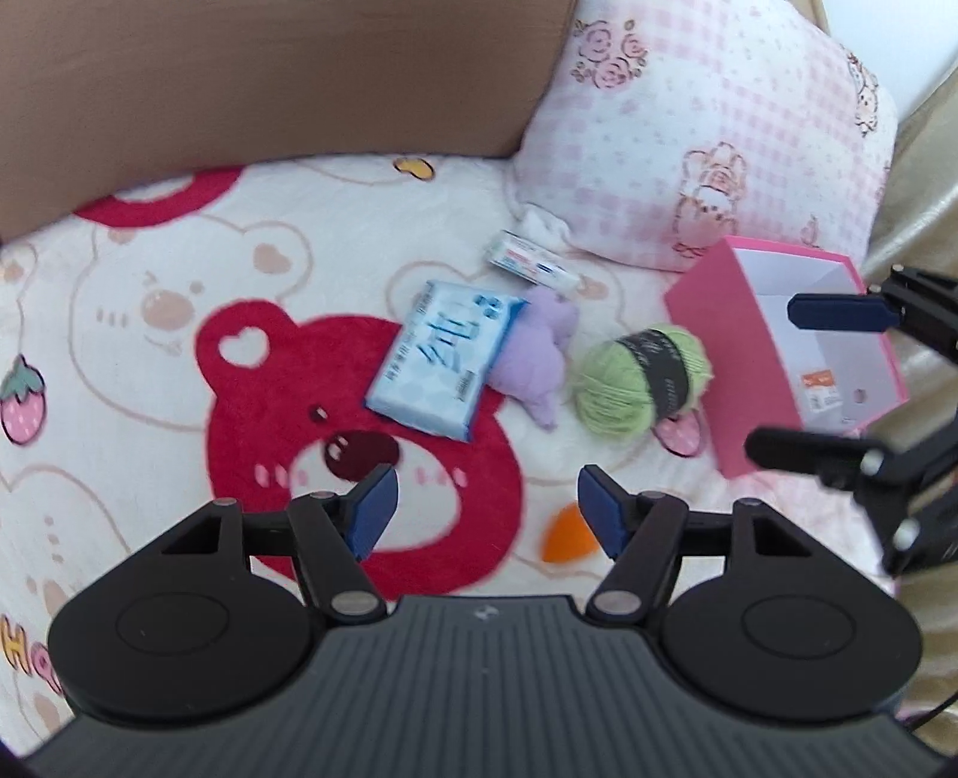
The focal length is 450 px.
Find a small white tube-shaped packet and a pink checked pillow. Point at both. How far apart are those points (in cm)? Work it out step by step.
Small white tube-shaped packet: at (530, 264), depth ≈ 36.9 cm
Pink checked pillow: at (707, 120), depth ≈ 36.1 cm
Offset in the image plane ≈ 24.8 cm
Depth offset = 36.9 - 36.1 = 0.8 cm
Straight-line distance = sqrt(offset in the image plane^2 + depth offset^2) = sqrt(24.8^2 + 0.8^2) = 24.8 cm
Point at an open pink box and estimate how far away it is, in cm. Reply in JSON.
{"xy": [719, 336], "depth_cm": 36.5}
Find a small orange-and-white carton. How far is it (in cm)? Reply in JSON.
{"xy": [821, 389], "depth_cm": 41.6}
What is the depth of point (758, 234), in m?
0.445
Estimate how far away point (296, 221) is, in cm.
34.8
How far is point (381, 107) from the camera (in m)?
0.344
